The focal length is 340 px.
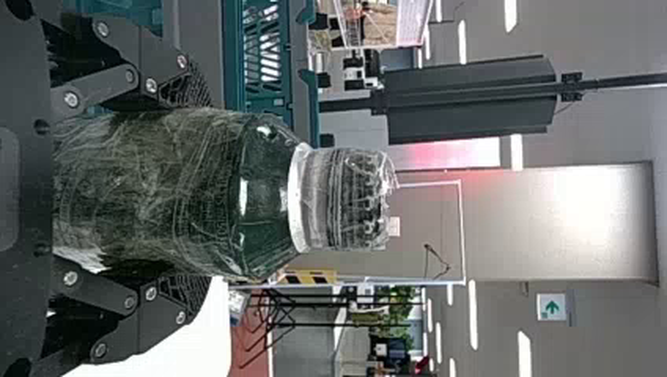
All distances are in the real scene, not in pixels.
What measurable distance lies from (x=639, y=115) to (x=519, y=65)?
1227 mm

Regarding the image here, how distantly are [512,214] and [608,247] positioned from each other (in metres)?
0.565

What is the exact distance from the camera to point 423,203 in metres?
2.182

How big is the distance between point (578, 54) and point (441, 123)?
2.000 metres

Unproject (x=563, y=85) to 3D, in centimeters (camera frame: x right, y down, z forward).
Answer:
(89.8, -40.5, 135.0)

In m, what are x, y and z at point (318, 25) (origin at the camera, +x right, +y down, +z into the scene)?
(-0.104, -0.834, 1.758)

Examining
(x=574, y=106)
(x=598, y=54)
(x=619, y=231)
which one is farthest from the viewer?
(x=574, y=106)

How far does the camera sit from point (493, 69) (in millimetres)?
1475

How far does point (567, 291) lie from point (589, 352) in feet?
1.590

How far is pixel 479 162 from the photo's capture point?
215.0 centimetres

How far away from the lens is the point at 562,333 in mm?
2788

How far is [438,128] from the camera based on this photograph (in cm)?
153.4

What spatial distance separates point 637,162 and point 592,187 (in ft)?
1.039

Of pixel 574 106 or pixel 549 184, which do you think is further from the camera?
pixel 574 106

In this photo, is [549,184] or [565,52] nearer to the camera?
[549,184]

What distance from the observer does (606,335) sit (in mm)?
2322

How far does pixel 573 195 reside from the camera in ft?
6.699

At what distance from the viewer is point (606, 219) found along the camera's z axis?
6.584ft

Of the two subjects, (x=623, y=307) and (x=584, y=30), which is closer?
(x=623, y=307)

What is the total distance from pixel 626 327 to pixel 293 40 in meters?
2.726

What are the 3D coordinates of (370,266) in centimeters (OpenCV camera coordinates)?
(20.7, 51.6, 222.1)

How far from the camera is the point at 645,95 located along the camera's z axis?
2037 mm

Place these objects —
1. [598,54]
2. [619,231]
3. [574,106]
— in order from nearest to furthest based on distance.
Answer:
[619,231] → [598,54] → [574,106]
